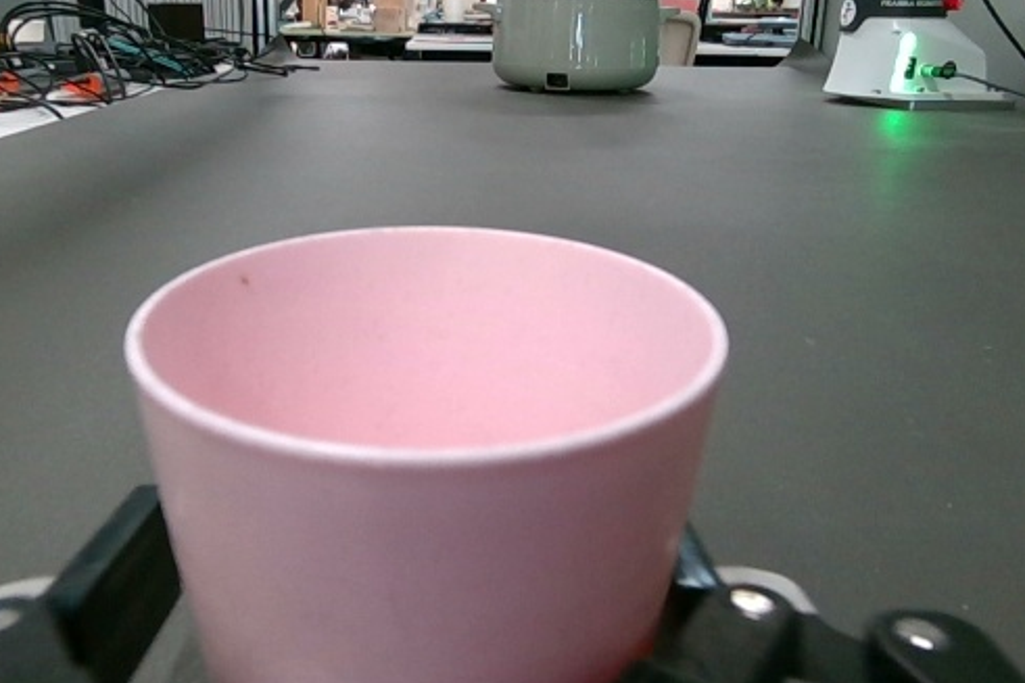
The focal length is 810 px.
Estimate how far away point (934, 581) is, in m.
0.175
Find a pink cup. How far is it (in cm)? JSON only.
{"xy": [426, 435], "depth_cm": 15.2}
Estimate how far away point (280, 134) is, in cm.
75.9
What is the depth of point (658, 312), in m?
0.128
